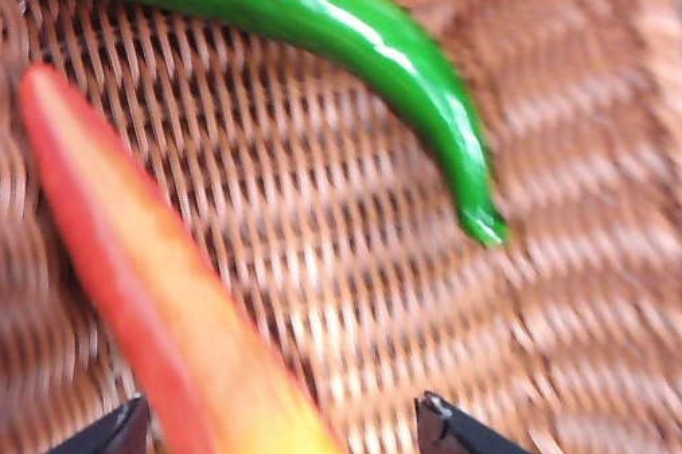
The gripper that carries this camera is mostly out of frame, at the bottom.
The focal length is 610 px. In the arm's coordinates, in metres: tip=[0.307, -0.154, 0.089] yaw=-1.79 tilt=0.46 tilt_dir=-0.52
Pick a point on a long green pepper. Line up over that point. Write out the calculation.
Long green pepper: pixel (355, 36)
Spot straight below the gripper: (276, 422)
Gap right in the image ~ 0.026 m
Gap up in the image ~ 0.107 m
Image right, in the arm's axes = (cos(yaw), sin(yaw)) = (cos(-1.79), sin(-1.79)) = (-0.217, -0.976)
Image up, in the arm's axes = (-sin(yaw), cos(yaw)) = (0.976, -0.217)
Move = gap right * image right + gap up * image up = 0.026 * (-0.217, -0.976) + 0.107 * (0.976, -0.217) = (0.099, -0.049) m
Target = tip + move = (0.307, -0.154) + (0.099, -0.049) = (0.406, -0.203) m
Distance to move = sqrt(0.099**2 + (-0.049)**2) = 0.110 m
Lined up before moving (within 0.02 m)? 0.110 >= 0.02, so no
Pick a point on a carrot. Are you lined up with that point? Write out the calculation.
Carrot: pixel (182, 345)
Spot straight below the gripper: (276, 422)
Gap right in the image ~ -0.022 m
Gap up in the image ~ 0.018 m
Image right, in the arm's axes = (cos(yaw), sin(yaw)) = (cos(-1.79), sin(-1.79)) = (-0.217, -0.976)
Image up, in the arm's axes = (-sin(yaw), cos(yaw)) = (0.976, -0.217)
Move = gap right * image right + gap up * image up = -0.022 * (-0.217, -0.976) + 0.018 * (0.976, -0.217) = (0.022, 0.018) m
Target = tip + move = (0.307, -0.154) + (0.022, 0.018) = (0.329, -0.136) m
Distance to move = sqrt(0.022**2 + 0.018**2) = 0.028 m
Lined up (within 0.02 m)? 0.028 >= 0.02, so no
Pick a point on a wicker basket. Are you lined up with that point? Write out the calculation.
Wicker basket: pixel (597, 237)
Spot straight below the gripper: (276, 422)
Gap right in the image ~ 0.094 m
Gap up in the image ~ 0.049 m
Image right, in the arm's axes = (cos(yaw), sin(yaw)) = (cos(-1.79), sin(-1.79)) = (-0.217, -0.976)
Image up, in the arm's axes = (-sin(yaw), cos(yaw)) = (0.976, -0.217)
Move = gap right * image right + gap up * image up = 0.094 * (-0.217, -0.976) + 0.049 * (0.976, -0.217) = (0.027, -0.102) m
Target = tip + move = (0.307, -0.154) + (0.027, -0.102) = (0.334, -0.256) m
Distance to move = sqrt(0.027**2 + (-0.102)**2) = 0.106 m
Lined up (within 0.02 m)? 0.106 >= 0.02, so no
